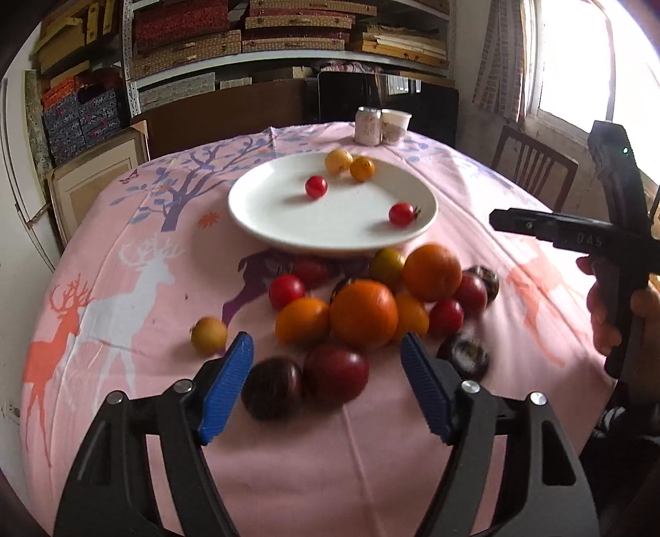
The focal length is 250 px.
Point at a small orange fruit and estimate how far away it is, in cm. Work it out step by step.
Location: (362, 168)
Edges: (355, 158), (369, 180)
Span in pixels = √((369 − 355)² + (180 − 158)²) = 26 px
Physical span ≈ 3.9 cm
Depth = focal length × physical span ÷ span in pixels = 250 × 3.9 ÷ 26 = 37.5 cm
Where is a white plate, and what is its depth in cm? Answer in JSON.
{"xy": [289, 223], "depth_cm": 29.0}
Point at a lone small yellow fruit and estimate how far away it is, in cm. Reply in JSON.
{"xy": [208, 335], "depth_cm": 16.6}
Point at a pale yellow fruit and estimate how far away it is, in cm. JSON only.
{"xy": [338, 162], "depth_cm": 36.5}
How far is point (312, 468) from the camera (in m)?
0.118
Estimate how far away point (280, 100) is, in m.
1.038
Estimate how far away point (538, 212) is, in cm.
14.0
